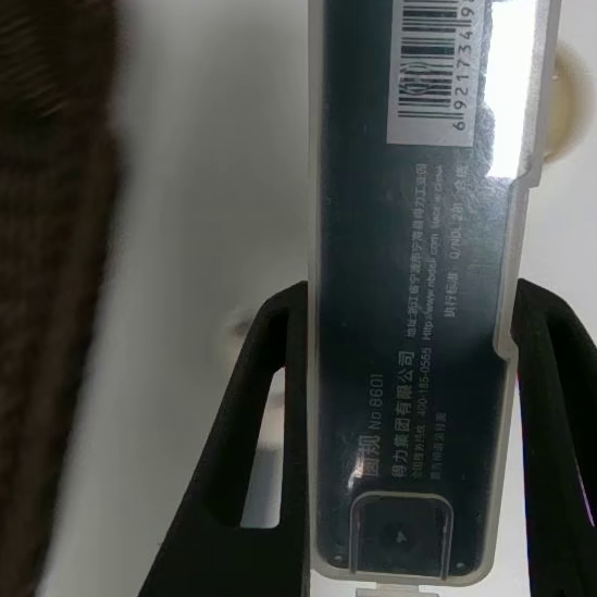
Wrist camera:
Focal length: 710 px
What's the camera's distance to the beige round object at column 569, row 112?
~0.325 metres
